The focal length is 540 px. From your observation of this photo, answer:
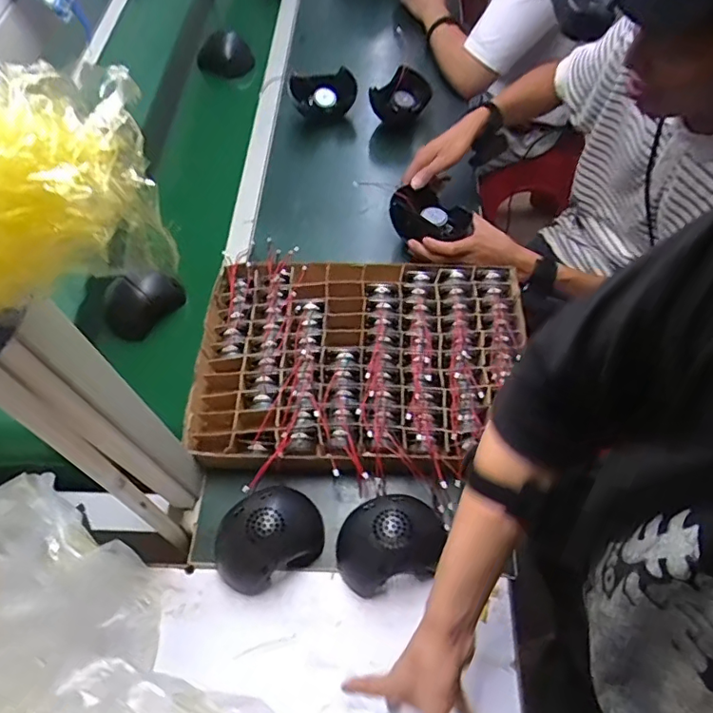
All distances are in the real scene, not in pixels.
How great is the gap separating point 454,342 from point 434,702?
0.442 meters

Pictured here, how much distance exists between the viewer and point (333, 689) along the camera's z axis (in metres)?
0.575

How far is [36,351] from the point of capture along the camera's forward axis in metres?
0.382

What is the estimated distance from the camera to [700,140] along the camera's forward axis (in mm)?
694

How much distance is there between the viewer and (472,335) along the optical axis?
758 millimetres

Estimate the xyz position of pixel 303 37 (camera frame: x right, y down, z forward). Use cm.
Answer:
(-12.2, -73.9, 124.3)

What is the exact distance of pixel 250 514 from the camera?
618 mm

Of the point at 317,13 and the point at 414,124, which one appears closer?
the point at 414,124

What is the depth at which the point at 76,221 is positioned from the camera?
10.32 inches

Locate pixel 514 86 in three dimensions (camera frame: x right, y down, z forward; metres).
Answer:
(0.327, -0.558, 1.107)

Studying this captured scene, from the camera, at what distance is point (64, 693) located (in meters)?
0.385

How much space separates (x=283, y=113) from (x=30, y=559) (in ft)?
2.855

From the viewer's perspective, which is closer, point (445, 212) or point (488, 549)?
point (488, 549)

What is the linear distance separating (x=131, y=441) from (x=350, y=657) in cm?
33.6

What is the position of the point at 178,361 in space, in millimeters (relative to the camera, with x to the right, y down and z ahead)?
(-295, 9, 888)

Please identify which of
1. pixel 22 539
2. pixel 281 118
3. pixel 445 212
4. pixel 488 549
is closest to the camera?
pixel 488 549

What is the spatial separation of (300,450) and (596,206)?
69.7 cm

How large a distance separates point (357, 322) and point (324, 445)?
191mm

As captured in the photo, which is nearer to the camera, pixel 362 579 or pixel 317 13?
pixel 362 579

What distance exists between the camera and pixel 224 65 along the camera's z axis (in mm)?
1217

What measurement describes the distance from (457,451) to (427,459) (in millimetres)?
40

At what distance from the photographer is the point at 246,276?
819 mm

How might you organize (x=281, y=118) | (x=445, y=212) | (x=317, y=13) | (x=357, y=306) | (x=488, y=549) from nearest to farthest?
(x=488, y=549) < (x=357, y=306) < (x=445, y=212) < (x=281, y=118) < (x=317, y=13)
